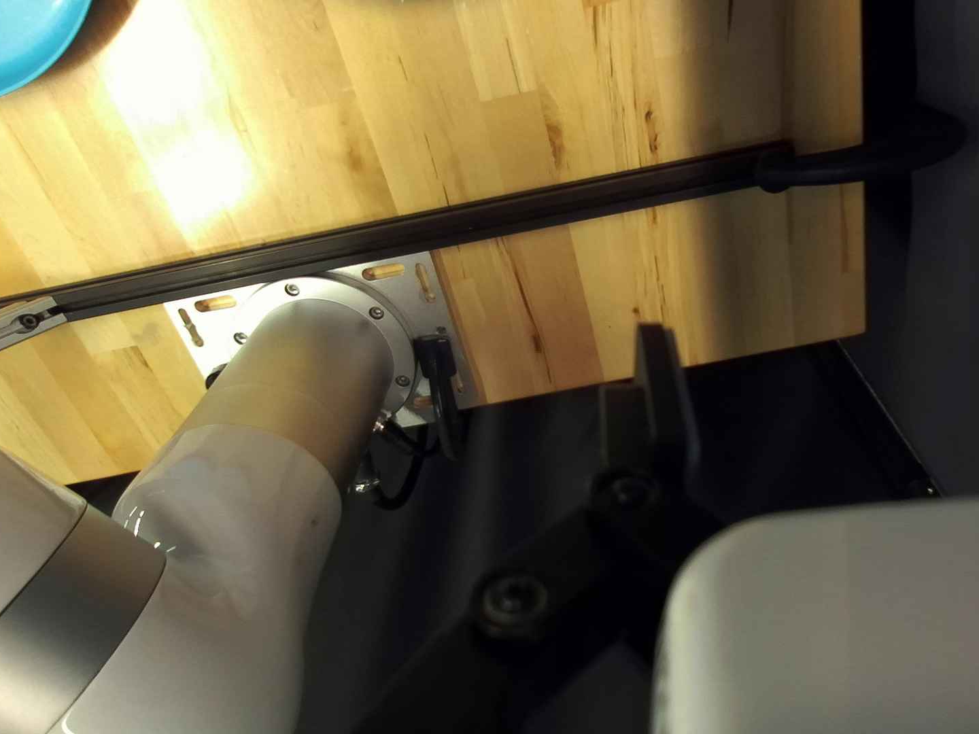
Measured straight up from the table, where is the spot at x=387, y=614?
48 millimeters
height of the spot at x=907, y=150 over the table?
40 millimeters
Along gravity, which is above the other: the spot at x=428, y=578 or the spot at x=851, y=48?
the spot at x=428, y=578
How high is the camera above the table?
452 millimeters
